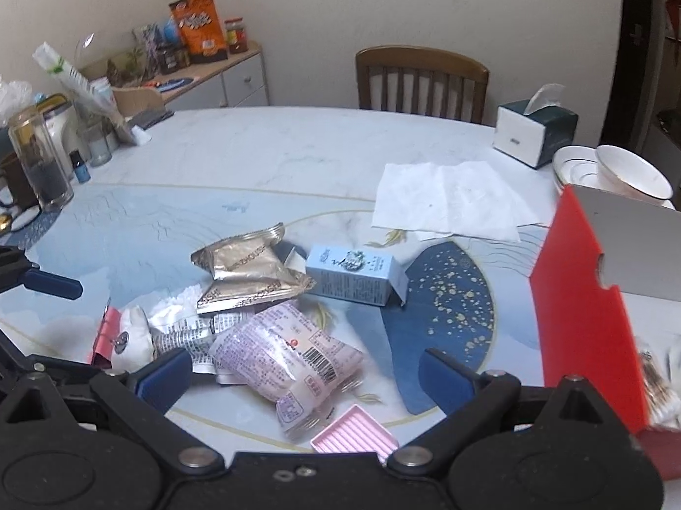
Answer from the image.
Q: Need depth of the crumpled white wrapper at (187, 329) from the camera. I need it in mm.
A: roughly 278 millimeters
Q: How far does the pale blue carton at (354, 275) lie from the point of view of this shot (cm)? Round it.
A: roughly 29 centimeters
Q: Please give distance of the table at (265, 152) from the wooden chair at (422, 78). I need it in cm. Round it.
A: roughly 86 centimeters
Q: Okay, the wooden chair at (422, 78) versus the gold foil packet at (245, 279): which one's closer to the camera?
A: the gold foil packet
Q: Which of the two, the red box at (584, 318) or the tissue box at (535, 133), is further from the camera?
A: the tissue box
